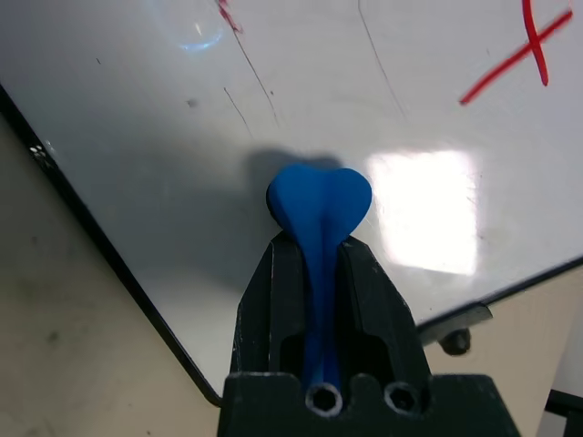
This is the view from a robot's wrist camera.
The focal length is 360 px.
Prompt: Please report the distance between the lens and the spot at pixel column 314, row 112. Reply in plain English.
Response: Roughly 12.2 centimetres.

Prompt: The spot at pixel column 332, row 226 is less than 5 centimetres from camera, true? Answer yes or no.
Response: No.

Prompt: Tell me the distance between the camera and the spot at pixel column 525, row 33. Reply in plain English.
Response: 12.0 centimetres from the camera.

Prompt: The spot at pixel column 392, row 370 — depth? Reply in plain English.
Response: Roughly 7.3 centimetres.

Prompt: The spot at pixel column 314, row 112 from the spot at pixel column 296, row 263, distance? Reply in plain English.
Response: It comes to 5.5 centimetres.

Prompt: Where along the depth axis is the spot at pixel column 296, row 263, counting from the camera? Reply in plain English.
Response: Depth: 9.7 centimetres.

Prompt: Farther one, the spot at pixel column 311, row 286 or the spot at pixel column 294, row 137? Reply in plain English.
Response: The spot at pixel column 294, row 137 is the more distant one.

